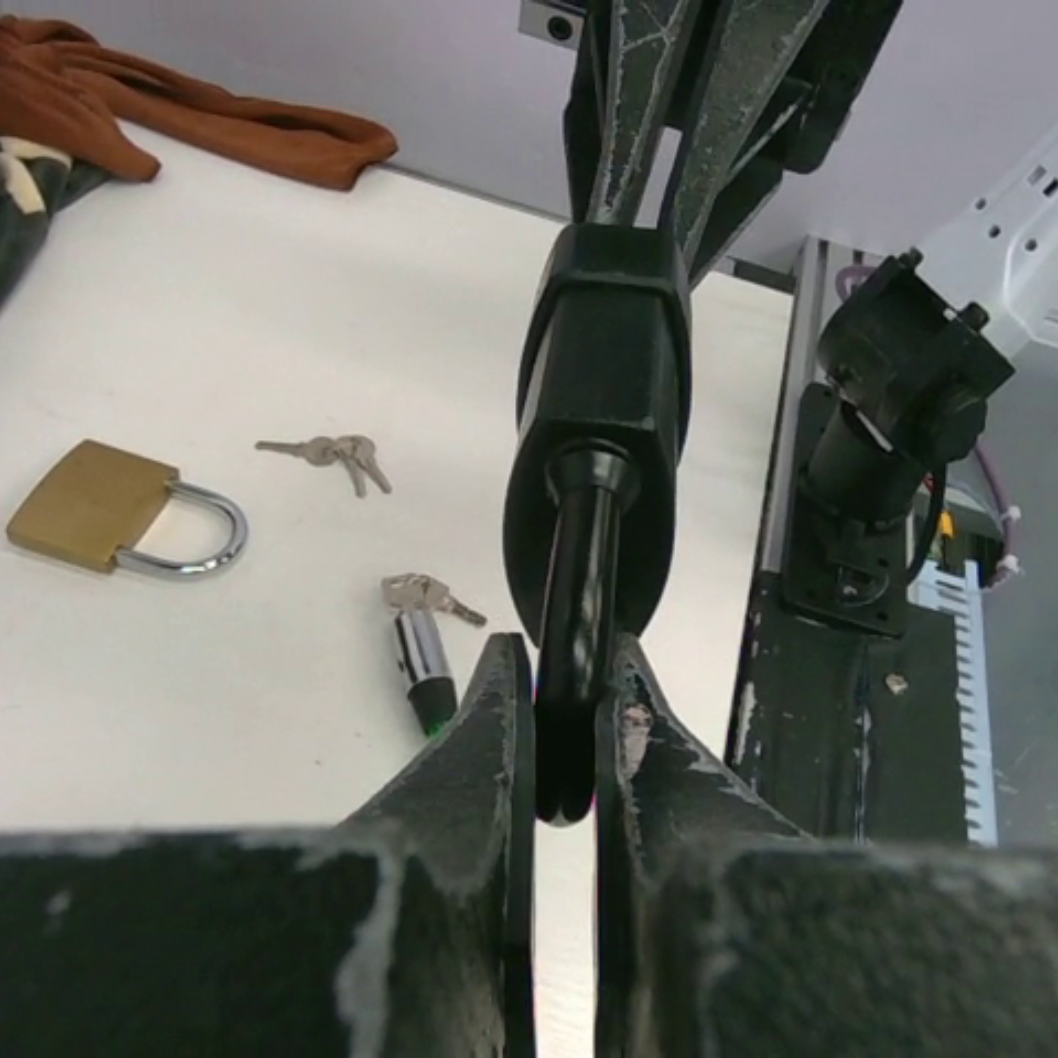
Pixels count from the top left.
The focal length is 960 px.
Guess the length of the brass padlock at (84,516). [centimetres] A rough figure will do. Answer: About 10 cm, I think.
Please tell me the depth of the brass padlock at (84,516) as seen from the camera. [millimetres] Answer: Depth: 448 mm.
